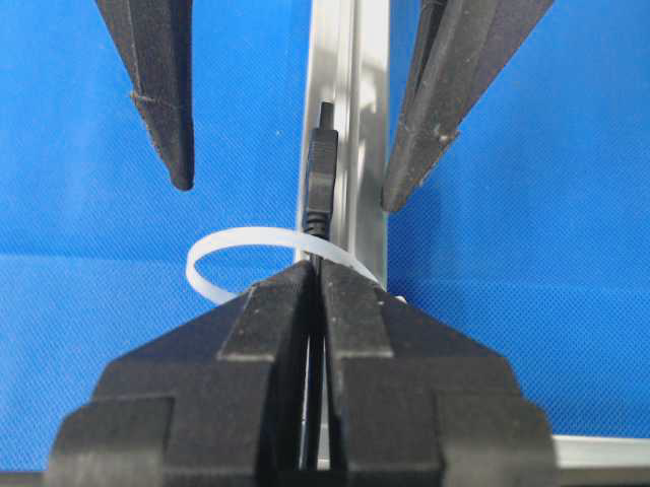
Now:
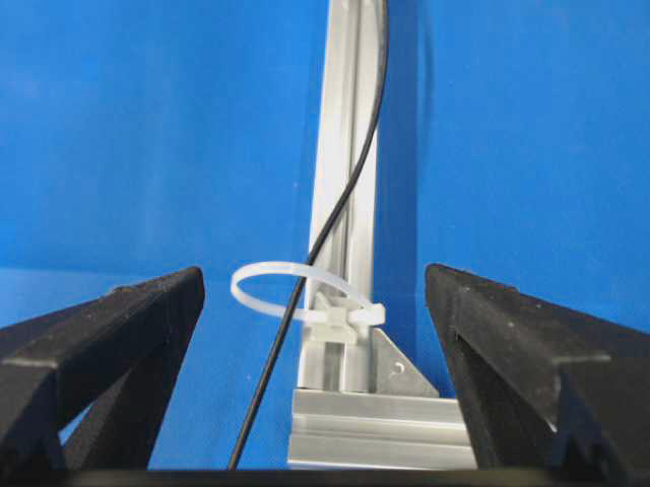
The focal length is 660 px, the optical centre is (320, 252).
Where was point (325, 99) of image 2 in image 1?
[315, 11]
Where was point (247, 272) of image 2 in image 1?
[211, 244]
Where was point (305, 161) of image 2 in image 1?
[289, 96]
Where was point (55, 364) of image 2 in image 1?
on the gripper
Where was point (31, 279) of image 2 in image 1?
out of view
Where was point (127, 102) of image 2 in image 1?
[55, 23]
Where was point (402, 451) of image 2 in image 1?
out of view
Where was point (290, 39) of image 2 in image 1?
out of view
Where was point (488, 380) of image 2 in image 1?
on the gripper
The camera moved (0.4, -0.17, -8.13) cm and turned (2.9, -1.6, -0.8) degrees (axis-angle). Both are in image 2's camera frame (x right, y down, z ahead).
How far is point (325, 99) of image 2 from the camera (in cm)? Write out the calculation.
In image 1: (315, 11)
Lens distortion: small
With the camera's turn undone = (315, 11) rotated by (-2.9, 1.6, 0.8) degrees = (336, 48)
Shift in y = 48 - 99 = -51 px
Pixels from centre = 48 - 252 = -204 px
Depth = (focal length * move down - pixels from centre * move ahead) / shift = (660 * (-0.17) - (-204) * (-8.13)) / (-51) = (-112.2 - 1658.52) / (-51) = -1770.72 / (-51) = 34.7 cm
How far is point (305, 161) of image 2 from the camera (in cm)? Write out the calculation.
In image 1: (289, 96)
Lens distortion: small
With the camera's turn undone = (289, 96) rotated by (-2.9, 1.6, 0.8) degrees = (310, 131)
Shift in y = 131 - 161 = -30 px
Pixels from centre = 131 - 252 = -121 px
Depth = (focal length * move down - pixels from centre * move ahead) / shift = (660 * (-0.17) - (-121) * (-8.13)) / (-30) = (-112.2 - 983.73) / (-30) = -1095.93 / (-30) = 36.5 cm
